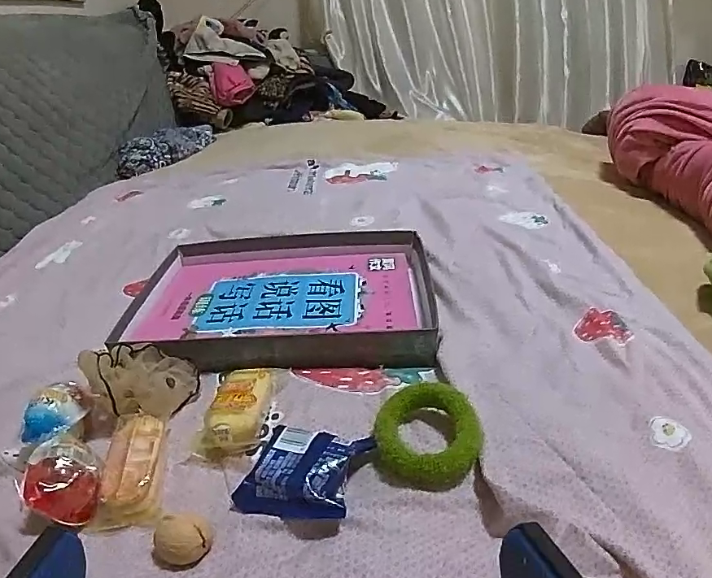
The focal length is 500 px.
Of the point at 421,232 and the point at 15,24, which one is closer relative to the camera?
the point at 421,232

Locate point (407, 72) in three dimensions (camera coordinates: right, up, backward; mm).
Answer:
(293, 1163, -2488)

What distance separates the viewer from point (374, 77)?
251.1 cm

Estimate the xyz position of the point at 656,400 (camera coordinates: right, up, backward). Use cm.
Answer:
(24.2, -7.5, -34.0)

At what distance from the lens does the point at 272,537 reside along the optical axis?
0.818ft

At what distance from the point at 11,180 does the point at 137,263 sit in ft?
1.805

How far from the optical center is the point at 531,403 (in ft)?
1.144

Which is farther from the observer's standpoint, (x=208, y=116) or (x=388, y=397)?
(x=208, y=116)

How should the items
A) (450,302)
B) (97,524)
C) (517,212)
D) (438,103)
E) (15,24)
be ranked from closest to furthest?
1. (97,524)
2. (450,302)
3. (517,212)
4. (15,24)
5. (438,103)

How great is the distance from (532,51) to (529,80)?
0.591ft

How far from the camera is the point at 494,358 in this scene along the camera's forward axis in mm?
409

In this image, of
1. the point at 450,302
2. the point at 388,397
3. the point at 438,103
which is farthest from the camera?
the point at 438,103

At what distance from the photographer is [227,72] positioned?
1843 millimetres

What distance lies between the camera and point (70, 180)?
1108 millimetres

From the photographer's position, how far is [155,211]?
0.833 meters

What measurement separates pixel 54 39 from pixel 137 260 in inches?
38.93

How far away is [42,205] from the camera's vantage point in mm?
990

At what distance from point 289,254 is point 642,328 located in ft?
1.370

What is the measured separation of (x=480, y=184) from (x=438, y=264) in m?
0.345

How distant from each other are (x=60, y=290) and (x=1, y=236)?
0.428 meters

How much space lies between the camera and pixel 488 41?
246.2 centimetres

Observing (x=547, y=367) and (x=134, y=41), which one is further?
(x=134, y=41)

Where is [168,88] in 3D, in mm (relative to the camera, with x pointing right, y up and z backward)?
(-712, 835, -1791)
